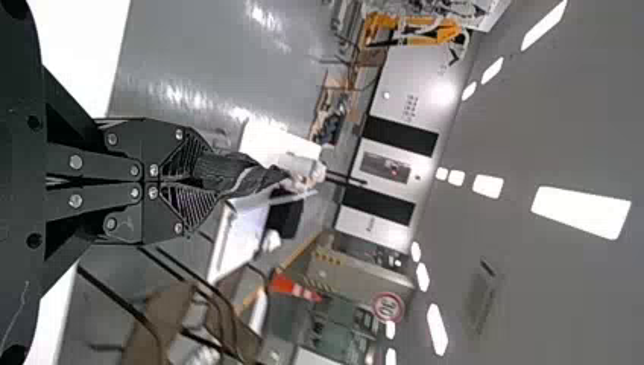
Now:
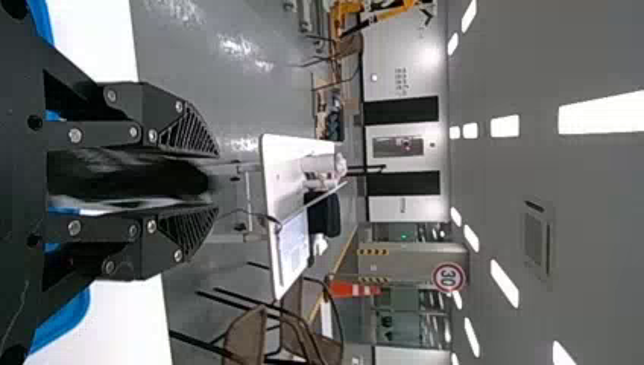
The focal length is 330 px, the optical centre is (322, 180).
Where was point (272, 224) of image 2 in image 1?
[228, 209]
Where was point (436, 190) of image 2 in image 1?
[406, 221]
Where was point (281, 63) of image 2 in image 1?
[301, 50]
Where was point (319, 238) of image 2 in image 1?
[273, 234]
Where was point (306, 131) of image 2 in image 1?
[302, 123]
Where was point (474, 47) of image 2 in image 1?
[485, 103]
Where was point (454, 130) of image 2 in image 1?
[442, 171]
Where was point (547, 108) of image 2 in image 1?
[529, 183]
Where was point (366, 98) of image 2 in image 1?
[372, 112]
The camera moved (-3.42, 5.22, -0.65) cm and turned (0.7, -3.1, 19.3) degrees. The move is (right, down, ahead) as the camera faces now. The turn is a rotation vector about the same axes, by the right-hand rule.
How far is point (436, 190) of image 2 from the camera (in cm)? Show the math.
Same point in image 1: (406, 221)
Lens distortion: small
With the camera's turn undone = (406, 221) rotated by (-0.7, 3.1, -19.3) degrees = (435, 192)
Disparity in y = 192 - 190 = 2 px, too small to triangulate
Depth by eye ≈ 865.5 cm
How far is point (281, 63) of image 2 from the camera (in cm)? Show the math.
Same point in image 1: (301, 50)
Lens distortion: small
With the camera's turn undone = (301, 50) rotated by (-0.7, 3.1, -19.3) degrees = (278, 66)
Disparity in x = 278 - 281 = -3 px, too small to triangulate
Depth by eye ≈ 343.6 cm
